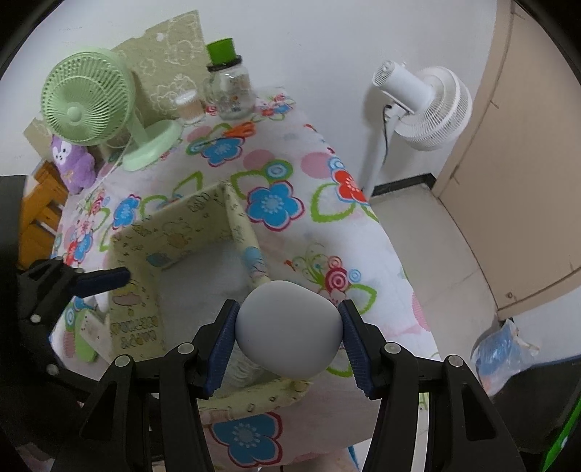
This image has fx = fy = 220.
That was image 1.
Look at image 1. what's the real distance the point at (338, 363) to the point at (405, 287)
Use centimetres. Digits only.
11.9
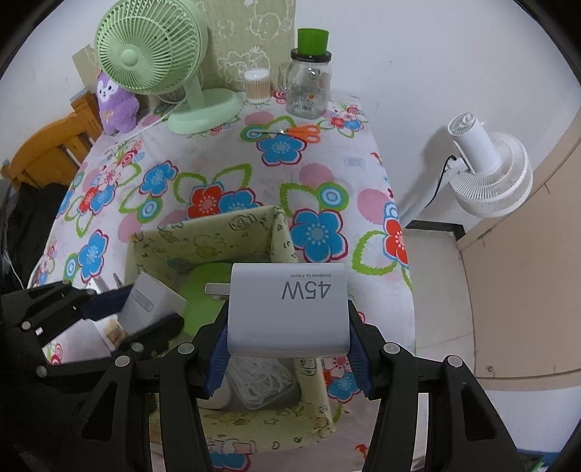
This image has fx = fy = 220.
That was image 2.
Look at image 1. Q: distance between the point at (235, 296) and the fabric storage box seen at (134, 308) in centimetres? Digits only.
11.7
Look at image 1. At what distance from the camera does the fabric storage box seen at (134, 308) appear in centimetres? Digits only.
18.8
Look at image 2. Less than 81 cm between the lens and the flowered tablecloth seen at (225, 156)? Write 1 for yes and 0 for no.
1
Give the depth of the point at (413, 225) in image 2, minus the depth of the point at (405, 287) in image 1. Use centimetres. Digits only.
86.0
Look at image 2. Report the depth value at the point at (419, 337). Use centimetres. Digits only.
90.4
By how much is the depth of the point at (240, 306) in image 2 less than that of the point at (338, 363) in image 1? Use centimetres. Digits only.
11.3
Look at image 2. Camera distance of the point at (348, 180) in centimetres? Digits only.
32.9
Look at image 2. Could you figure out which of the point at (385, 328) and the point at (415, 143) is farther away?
point at (415, 143)
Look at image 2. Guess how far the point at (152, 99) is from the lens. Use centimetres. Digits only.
42.7
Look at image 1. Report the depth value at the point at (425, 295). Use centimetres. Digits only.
92.5
